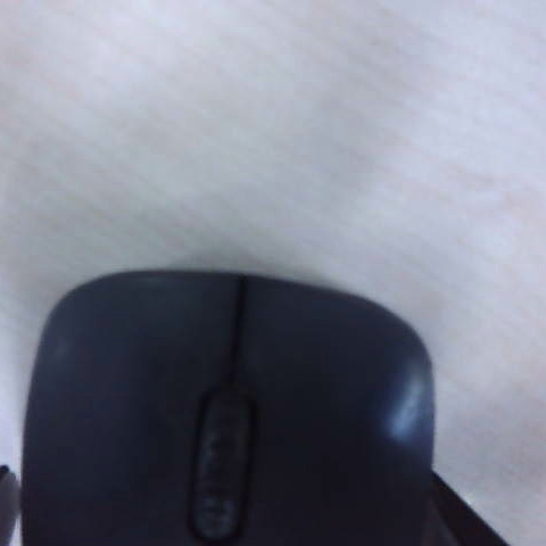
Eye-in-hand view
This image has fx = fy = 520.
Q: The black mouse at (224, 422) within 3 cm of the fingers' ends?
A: Yep.
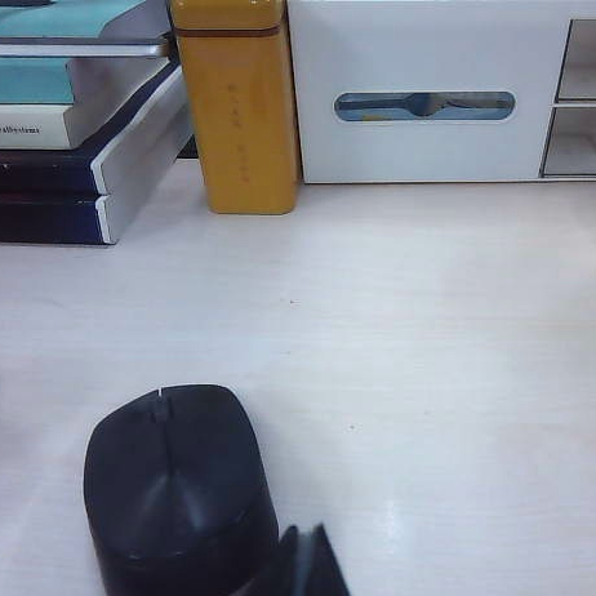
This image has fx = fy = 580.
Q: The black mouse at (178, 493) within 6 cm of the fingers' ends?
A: Nope.
